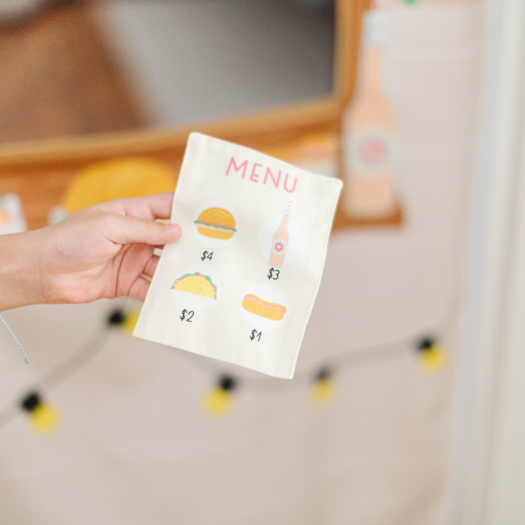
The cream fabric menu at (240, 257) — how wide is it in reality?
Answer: Approx. 13.2 cm
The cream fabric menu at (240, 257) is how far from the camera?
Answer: Approx. 58.2 cm
